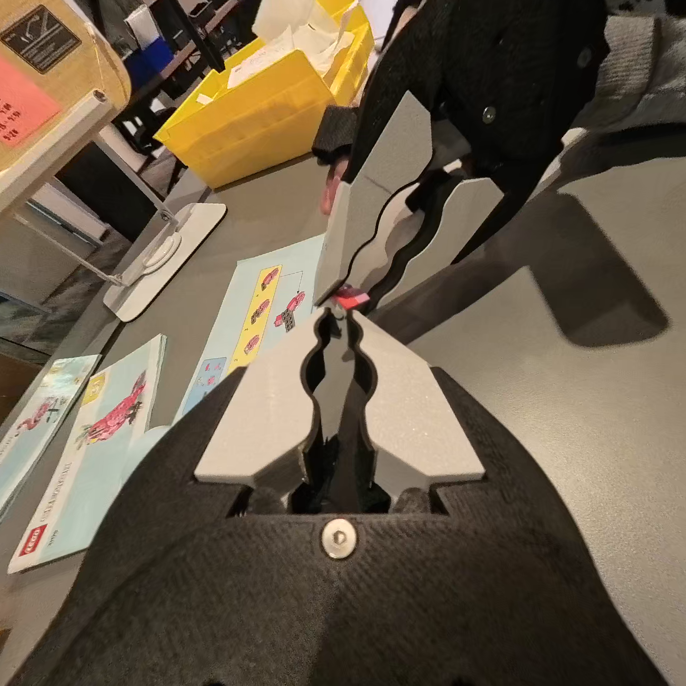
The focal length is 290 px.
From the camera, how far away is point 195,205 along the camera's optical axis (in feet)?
1.650

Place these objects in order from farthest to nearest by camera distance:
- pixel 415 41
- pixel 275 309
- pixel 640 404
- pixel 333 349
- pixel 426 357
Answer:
pixel 275 309 → pixel 333 349 → pixel 426 357 → pixel 640 404 → pixel 415 41

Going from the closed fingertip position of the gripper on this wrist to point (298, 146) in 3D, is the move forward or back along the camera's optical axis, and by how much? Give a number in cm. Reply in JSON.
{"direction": "forward", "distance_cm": 25.1}

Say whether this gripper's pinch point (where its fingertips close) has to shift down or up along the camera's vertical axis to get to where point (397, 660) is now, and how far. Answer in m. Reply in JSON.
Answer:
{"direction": "down", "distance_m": 0.057}

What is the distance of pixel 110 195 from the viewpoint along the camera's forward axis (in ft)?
7.467

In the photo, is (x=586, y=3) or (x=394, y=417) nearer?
(x=394, y=417)

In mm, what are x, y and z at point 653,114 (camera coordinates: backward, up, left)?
(-172, 137, -186)

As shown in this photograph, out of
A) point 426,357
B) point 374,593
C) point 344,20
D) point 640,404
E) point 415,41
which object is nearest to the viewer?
point 374,593

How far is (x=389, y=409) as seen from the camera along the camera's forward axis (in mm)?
81

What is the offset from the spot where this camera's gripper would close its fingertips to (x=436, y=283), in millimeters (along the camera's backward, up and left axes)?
(-55, 28, -67)

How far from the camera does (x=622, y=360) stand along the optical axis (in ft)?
0.454

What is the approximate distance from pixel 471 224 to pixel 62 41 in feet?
1.727

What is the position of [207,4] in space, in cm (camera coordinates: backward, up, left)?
(-202.9, 238.3, 95.8)

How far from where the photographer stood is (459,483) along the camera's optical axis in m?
0.063

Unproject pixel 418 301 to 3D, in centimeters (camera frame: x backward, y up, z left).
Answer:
(-20.7, 3.0, -5.4)

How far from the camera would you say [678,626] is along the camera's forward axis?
96 mm

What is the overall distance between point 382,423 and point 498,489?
0.095 feet

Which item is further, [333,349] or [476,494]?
[333,349]

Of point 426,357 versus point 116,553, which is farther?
point 426,357

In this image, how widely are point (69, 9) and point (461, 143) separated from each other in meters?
0.522

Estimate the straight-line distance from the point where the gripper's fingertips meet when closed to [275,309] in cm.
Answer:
13.5

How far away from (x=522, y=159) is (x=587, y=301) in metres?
0.084

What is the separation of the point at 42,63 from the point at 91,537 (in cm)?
50.2

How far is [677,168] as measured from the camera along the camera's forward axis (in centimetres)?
17.2

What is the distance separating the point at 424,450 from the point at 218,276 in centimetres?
34.6

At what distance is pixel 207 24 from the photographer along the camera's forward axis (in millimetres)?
1933

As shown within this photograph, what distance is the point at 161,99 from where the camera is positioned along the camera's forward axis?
278.3 cm
